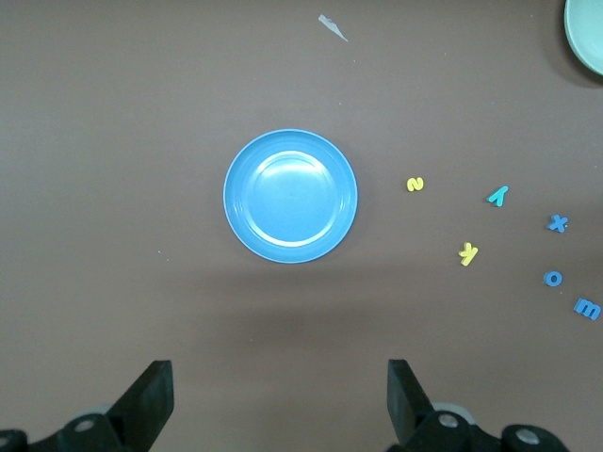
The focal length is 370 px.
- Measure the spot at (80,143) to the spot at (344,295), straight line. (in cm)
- Somewhere around 46.7 cm.
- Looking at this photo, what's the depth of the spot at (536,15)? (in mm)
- About 536 mm.
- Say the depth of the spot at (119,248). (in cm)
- Roughly 56.7 cm from the viewpoint.
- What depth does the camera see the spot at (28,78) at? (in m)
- 0.538 m.
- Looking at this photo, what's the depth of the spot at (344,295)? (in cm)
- Estimated at 57.9 cm.
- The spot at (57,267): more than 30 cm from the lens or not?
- yes
